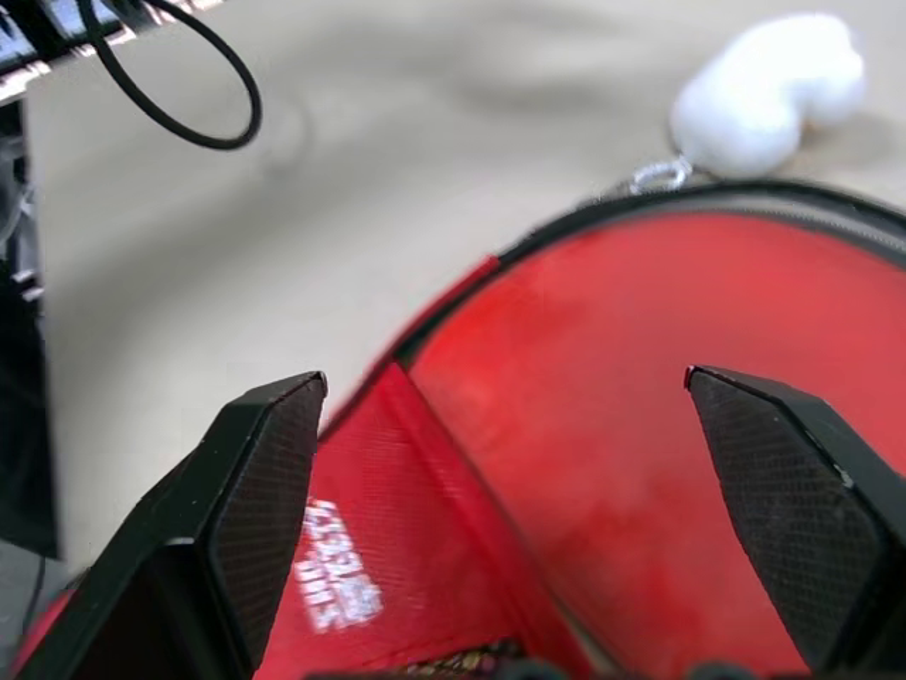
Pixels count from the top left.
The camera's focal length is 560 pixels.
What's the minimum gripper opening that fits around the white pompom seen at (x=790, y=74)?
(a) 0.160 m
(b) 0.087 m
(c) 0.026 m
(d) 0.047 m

(d) 0.047 m

